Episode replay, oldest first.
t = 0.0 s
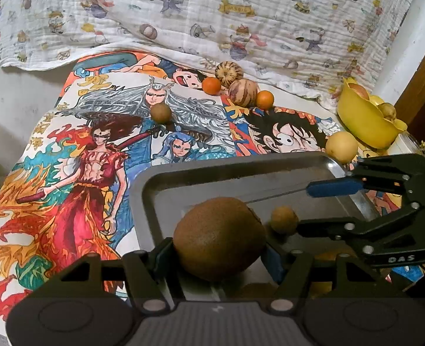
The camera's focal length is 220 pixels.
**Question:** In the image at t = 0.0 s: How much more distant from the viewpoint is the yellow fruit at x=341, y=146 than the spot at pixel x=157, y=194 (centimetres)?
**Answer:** 10.9 cm.

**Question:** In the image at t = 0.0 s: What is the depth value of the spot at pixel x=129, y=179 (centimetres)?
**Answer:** 19.9 cm.

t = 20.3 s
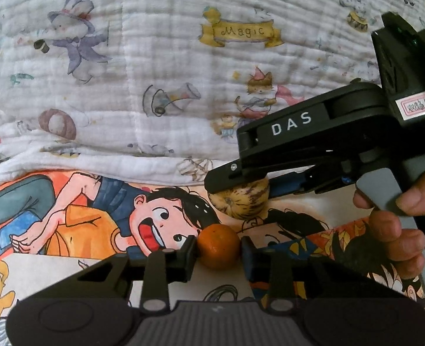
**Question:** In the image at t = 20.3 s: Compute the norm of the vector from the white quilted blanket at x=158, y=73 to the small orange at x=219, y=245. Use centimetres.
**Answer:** 13.5 cm.

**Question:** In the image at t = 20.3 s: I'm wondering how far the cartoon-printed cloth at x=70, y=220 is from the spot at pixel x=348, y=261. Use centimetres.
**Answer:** 25.4 cm.

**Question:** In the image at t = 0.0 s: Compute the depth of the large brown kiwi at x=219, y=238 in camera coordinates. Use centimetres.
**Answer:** 12.5 cm.

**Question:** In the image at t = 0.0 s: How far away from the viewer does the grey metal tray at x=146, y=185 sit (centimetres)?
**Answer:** 18.6 cm.

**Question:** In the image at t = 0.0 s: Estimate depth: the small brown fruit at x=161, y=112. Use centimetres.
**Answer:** 26.3 cm.

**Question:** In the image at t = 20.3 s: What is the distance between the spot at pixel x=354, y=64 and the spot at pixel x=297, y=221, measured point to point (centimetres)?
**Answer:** 18.8 cm.

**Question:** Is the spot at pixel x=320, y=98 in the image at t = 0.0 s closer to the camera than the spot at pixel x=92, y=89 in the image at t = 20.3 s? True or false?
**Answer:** False.

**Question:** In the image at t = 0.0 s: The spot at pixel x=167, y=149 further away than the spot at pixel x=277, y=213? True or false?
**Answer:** True.

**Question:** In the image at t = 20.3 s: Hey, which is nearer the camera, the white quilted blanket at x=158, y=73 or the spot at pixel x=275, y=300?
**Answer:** The spot at pixel x=275, y=300.

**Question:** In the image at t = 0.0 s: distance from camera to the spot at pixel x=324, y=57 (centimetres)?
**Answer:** 40.8 cm.

